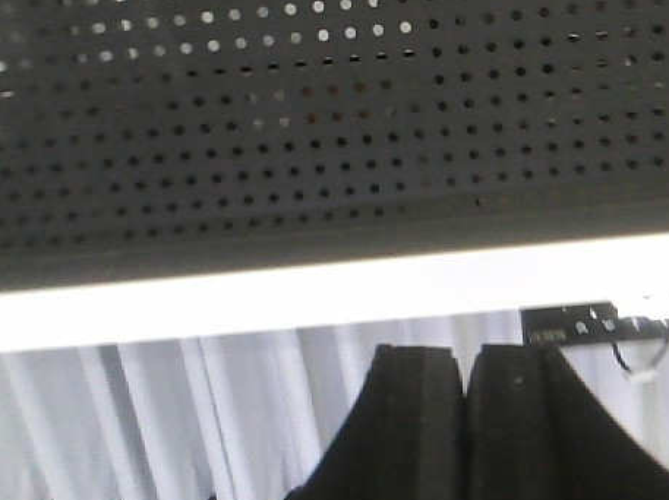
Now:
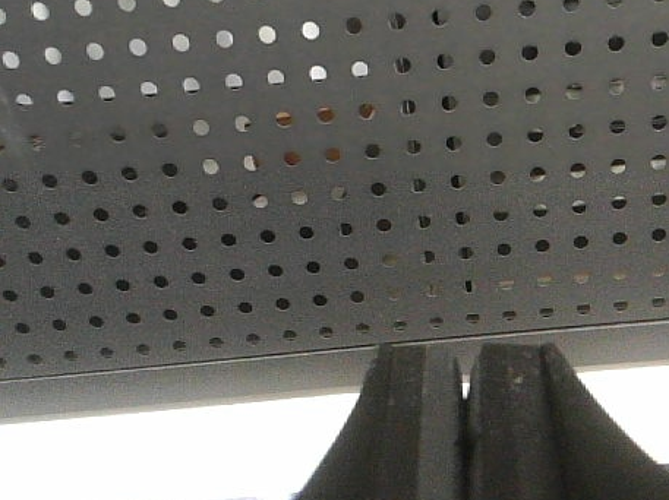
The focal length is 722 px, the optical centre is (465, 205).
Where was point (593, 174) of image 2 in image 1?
[558, 99]
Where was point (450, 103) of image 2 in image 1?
[460, 51]
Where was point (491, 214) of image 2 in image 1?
[488, 129]
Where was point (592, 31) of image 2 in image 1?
[557, 1]
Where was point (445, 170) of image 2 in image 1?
[457, 98]
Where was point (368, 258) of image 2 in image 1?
[403, 162]
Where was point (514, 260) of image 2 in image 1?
[505, 163]
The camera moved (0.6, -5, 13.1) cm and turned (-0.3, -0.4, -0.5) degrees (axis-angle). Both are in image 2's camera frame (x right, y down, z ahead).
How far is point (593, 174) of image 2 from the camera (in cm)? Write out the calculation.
Match in image 1: (558, 99)
Lens distortion: small
Corrected for the turn = (558, 99) rotated by (0.3, 0.4, 0.5) degrees = (564, 96)
Parallax in y = 96 - 174 = -78 px
Pixels from centre = 96 - 205 = -109 px
Depth = (focal length * move down - pixels from centre * move ahead) / parallax = (722 * (-5) - (-109) * 13.1) / (-78) = (-3610 - (-1427.9)) / (-78) = -2182.1 / (-78) = 28.0 cm
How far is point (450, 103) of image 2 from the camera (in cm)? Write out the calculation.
Match in image 1: (460, 51)
Lens distortion: small
Corrected for the turn = (460, 51) rotated by (0.3, 0.4, 0.5) degrees = (466, 47)
Parallax in y = 47 - 103 = -56 px
Pixels from centre = 47 - 205 = -158 px
Depth = (focal length * move down - pixels from centre * move ahead) / parallax = (722 * (-5) - (-158) * 13.1) / (-56) = (-3610 - (-2069.8)) / (-56) = -1540.2 / (-56) = 27.5 cm
